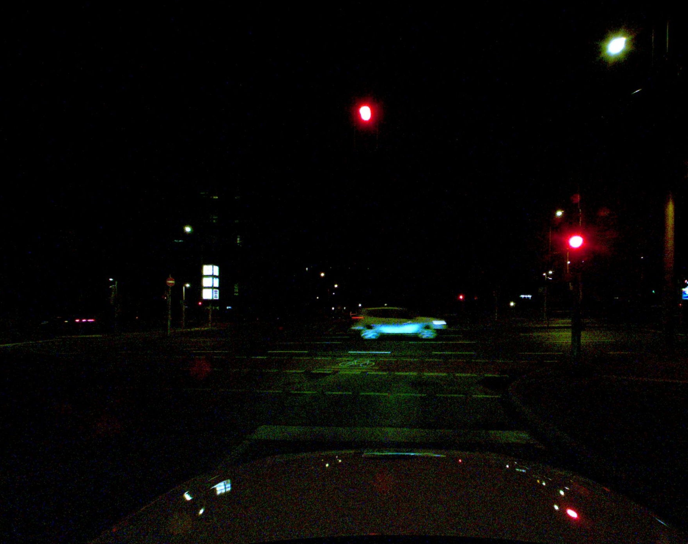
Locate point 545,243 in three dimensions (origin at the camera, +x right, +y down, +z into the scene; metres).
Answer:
(25.78, -3.55, 46.67)

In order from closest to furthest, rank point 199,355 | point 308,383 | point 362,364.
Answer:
point 308,383 → point 362,364 → point 199,355

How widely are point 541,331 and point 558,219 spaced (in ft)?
111

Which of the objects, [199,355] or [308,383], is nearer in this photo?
[308,383]

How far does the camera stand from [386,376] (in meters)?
8.33

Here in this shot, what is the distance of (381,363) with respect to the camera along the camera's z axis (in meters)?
10.4

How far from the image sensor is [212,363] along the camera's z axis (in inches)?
434

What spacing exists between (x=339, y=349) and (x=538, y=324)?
17.5m

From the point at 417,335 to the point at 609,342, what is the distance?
26.2ft

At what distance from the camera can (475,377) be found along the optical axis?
320 inches

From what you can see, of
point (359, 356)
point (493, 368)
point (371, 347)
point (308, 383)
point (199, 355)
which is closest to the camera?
point (308, 383)

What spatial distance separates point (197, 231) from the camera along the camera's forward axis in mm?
63259

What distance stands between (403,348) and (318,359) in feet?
14.0

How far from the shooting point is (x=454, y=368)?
9462 mm

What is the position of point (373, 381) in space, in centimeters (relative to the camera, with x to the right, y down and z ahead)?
(64, 231, 784)

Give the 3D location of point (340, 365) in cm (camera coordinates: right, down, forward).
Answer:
(-8, 253, 1025)

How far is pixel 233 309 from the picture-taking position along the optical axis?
56.3 m

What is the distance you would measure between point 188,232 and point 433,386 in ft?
205

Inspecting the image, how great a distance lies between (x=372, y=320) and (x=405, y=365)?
7.77 m

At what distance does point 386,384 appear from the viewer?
25.1ft

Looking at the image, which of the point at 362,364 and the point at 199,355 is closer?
the point at 362,364

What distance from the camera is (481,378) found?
320 inches
